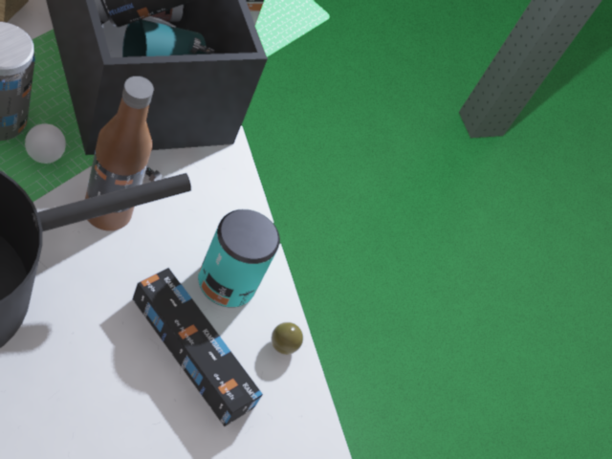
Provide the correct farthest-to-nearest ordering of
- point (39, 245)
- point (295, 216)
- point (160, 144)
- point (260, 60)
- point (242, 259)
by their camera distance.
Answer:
point (295, 216)
point (160, 144)
point (260, 60)
point (242, 259)
point (39, 245)

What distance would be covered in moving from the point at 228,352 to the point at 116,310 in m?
0.142

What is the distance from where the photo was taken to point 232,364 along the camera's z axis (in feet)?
3.701

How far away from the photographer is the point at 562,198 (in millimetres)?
2685

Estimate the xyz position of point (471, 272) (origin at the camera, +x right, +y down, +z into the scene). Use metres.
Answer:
(0.402, 0.103, 2.452)

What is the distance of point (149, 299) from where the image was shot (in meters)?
1.143

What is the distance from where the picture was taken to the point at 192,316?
3.760ft

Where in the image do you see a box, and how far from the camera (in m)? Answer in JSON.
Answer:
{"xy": [196, 346], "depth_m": 1.127}

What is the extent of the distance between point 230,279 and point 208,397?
5.33 inches

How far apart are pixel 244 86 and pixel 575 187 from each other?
1675 mm

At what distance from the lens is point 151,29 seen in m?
1.262

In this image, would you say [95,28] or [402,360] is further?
[402,360]

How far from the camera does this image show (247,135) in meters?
2.478

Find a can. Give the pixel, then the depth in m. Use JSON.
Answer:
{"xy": [238, 257], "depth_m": 1.125}

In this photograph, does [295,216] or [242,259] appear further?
[295,216]

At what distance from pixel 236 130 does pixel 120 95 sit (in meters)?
0.188

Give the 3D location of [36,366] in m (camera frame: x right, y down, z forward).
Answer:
(-0.293, 0.149, 1.100)

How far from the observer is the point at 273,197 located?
239.6 cm

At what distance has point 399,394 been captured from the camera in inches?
86.67
